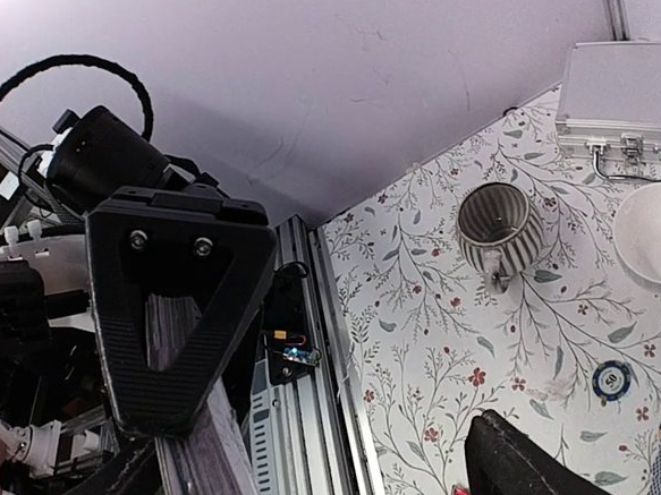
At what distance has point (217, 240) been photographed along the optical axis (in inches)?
4.66

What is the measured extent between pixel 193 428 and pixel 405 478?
1.168 feet

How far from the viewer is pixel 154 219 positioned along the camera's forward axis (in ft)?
0.37

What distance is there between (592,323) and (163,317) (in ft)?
1.28

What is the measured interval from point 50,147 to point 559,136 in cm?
61.7

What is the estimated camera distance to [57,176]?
0.17 meters

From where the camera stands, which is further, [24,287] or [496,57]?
[496,57]

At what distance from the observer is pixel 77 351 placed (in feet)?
7.72

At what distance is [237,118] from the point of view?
571 millimetres

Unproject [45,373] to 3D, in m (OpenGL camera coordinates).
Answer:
(-2.097, -0.945, -2.219)

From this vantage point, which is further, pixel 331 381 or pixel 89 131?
pixel 331 381

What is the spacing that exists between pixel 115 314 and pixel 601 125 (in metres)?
0.51

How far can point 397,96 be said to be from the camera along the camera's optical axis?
1.930 ft

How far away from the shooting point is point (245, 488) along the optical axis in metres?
0.06

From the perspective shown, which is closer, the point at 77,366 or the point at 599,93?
the point at 599,93

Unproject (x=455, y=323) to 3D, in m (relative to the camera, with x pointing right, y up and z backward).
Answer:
(0.143, -0.087, -0.422)

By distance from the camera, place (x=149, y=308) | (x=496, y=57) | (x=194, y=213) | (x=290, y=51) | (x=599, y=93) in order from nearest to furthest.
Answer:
1. (x=149, y=308)
2. (x=194, y=213)
3. (x=599, y=93)
4. (x=290, y=51)
5. (x=496, y=57)

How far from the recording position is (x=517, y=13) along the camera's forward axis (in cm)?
50.2

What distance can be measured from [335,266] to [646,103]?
500mm

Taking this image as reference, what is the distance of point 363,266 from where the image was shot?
0.55 metres

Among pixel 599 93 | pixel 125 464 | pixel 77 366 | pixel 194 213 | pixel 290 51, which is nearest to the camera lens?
pixel 125 464

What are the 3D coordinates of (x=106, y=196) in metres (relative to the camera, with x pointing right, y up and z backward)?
(-0.123, 0.028, -0.186)

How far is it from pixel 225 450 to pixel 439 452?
1.140 feet
